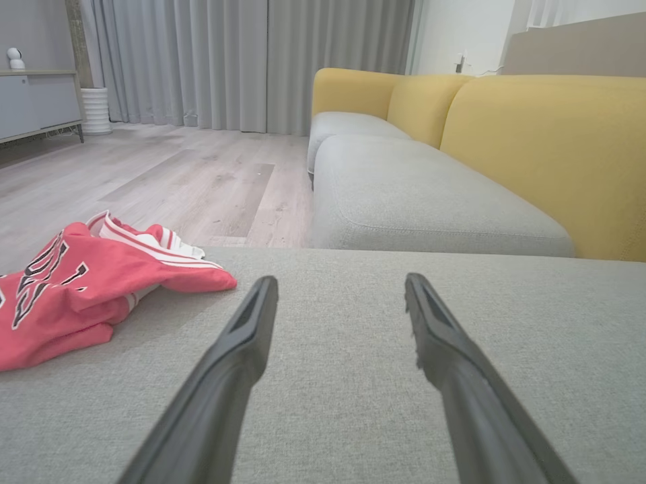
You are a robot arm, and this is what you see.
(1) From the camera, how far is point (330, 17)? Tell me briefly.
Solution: 10.8 feet or so.
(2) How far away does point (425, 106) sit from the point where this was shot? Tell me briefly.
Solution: About 6.0 feet from the camera.
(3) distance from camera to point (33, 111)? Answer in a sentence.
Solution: I'd say 6.9 feet.
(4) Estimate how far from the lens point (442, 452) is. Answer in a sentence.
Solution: It's about 0.7 feet away.
